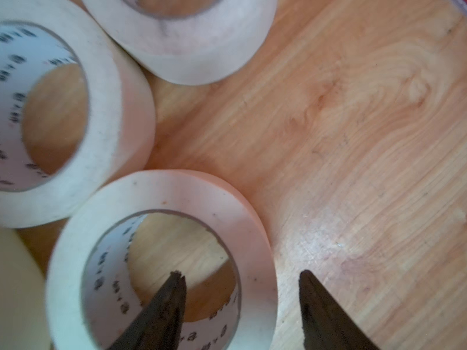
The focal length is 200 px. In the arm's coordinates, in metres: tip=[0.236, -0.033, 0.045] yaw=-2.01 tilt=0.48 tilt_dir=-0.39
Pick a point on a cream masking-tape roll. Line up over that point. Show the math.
Cream masking-tape roll: at (25, 36)
Spot straight below the gripper: (242, 283)
Offset right in the image ≈ -0.124 m
Offset up in the image ≈ 0.121 m
Image right, in the arm's axes = (cos(yaw), sin(yaw)) = (cos(-2.01), sin(-2.01)) = (-0.425, -0.905)
Image up, in the arm's axes = (-sin(yaw), cos(yaw)) = (0.905, -0.425)
Move = offset right · image right + offset up · image up = -0.124 · (-0.425, -0.905) + 0.121 · (0.905, -0.425) = (0.162, 0.061) m
New position = tip + move = (0.236, -0.033) + (0.162, 0.061) = (0.398, 0.028) m
Distance to move = √(0.162² + 0.061²) = 0.173 m
Already lined up (within 0.02 m)? 0.173 ≥ 0.02, so no
